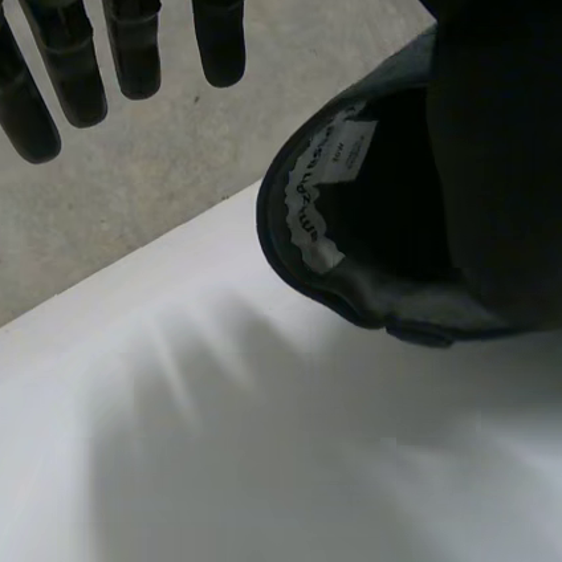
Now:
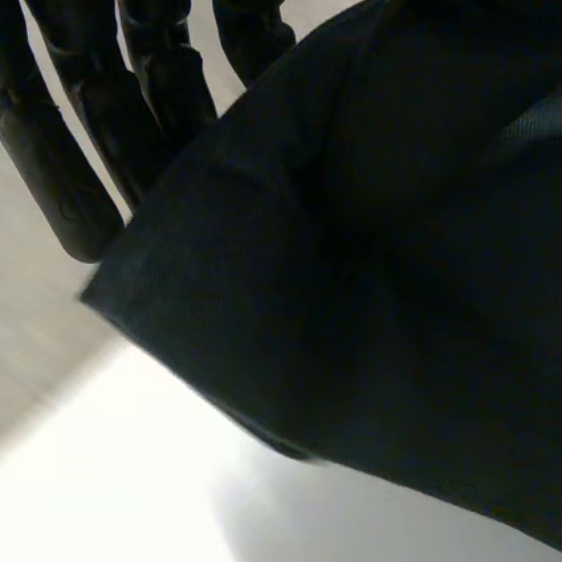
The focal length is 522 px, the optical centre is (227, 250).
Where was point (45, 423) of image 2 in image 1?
[138, 261]
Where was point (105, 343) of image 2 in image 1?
[202, 209]
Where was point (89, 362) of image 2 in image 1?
[184, 222]
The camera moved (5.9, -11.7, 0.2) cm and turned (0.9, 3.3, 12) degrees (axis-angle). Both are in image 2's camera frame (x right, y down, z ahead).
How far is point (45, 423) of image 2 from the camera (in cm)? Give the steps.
In image 1: (138, 261)
Lens distortion: small
Corrected for the turn = (138, 261) rotated by (-0.9, -3.3, -12) degrees = (112, 291)
Shift in y = 291 - 423 = -132 px
Pixels from centre = 291 - 250 = 41 px
Depth = (focal length · move down - pixels from centre · move ahead) / shift = (522 · (-11.7) - 41 · 0.2) / (-132) = (-6107.4 - 8.2) / (-132) = -6115.6 / (-132) = 46.3 cm
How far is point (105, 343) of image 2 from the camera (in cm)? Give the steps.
In image 1: (202, 209)
Lens distortion: small
Corrected for the turn = (202, 209) rotated by (-0.9, -3.3, -12) degrees = (165, 226)
Shift in y = 226 - 343 = -117 px
Pixels from centre = 226 - 250 = -24 px
Depth = (focal length · move down - pixels from centre · move ahead) / shift = (522 · (-11.7) - (-24) · 0.2) / (-117) = (-6107.4 - (-4.8)) / (-117) = -6102.6 / (-117) = 52.2 cm
